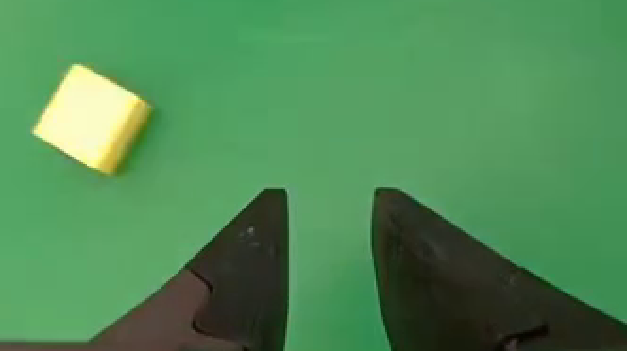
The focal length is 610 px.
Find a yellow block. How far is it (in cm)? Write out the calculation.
Location: (93, 117)
Edge pixels: (55, 96), (131, 142)
Apparent size = sqrt((131 - 55)**2 + (142 - 96)**2) = 89 px
True size ~ 3.2 cm
Distance from the camera = focal length * true size / apparent size = 610 * 3.2 / 89 = 21.9 cm
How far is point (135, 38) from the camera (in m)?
0.239
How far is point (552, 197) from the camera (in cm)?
19.9
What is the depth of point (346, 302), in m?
0.201
